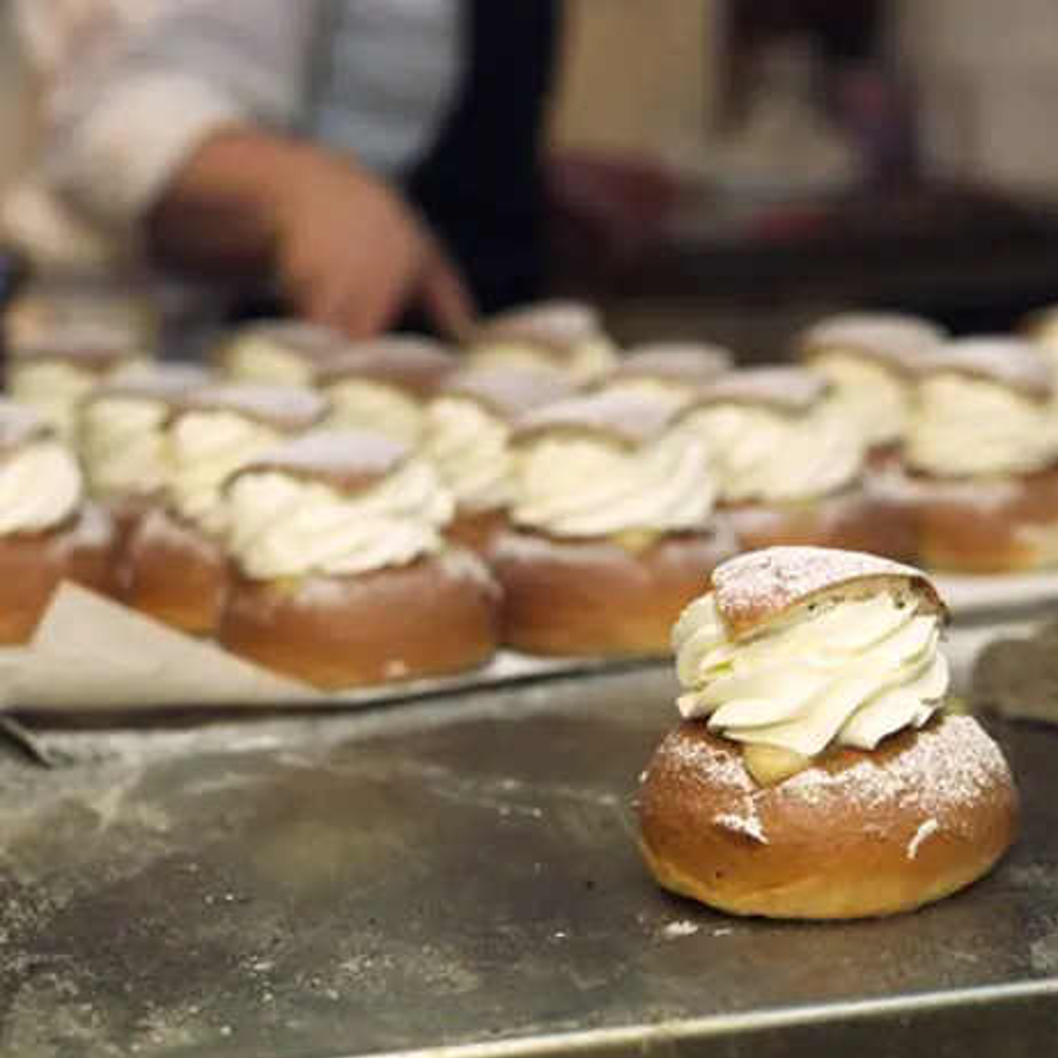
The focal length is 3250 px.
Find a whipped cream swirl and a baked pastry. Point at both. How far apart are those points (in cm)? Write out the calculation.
Whipped cream swirl: pixel (813, 673), depth: about 85.9 cm
Baked pastry: pixel (822, 747), depth: about 86.0 cm
Difference in the image plane: about 2.0 cm
Depth difference = 86.0 - 85.9 = 0.1 cm
Straight-line distance = sqrt(difference in the image plane^2 + depth difference^2) = sqrt(2.0^2 + 0.1^2) = 2.0 cm
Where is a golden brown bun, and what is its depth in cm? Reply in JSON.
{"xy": [827, 822], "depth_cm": 84.8}
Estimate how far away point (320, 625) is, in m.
1.081
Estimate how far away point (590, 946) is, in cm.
83.3
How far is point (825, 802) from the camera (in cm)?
85.2
